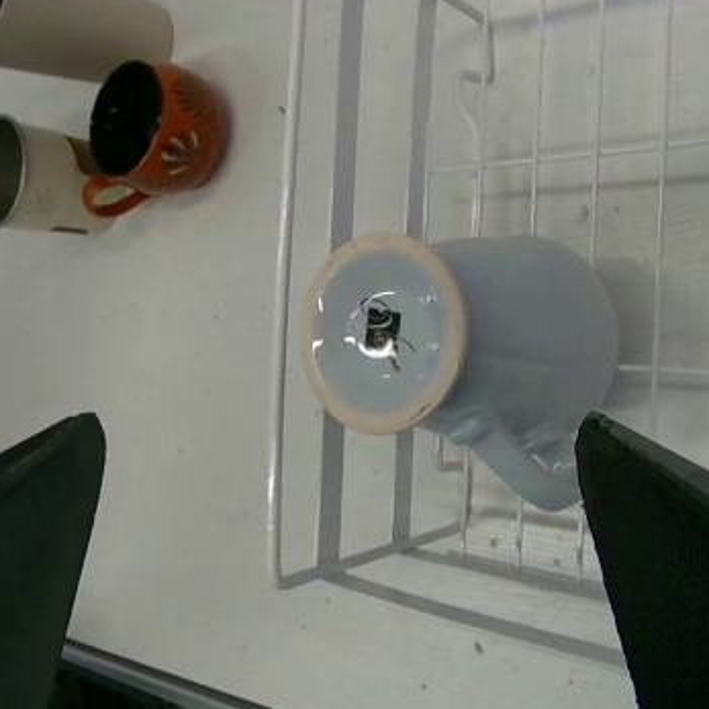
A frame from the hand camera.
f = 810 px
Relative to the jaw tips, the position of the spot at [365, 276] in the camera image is higher.
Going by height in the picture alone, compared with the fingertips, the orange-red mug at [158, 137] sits higher.
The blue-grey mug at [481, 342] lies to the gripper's right.
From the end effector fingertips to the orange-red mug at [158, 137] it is 35 centimeters.
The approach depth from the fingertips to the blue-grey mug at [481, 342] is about 7 centimeters.
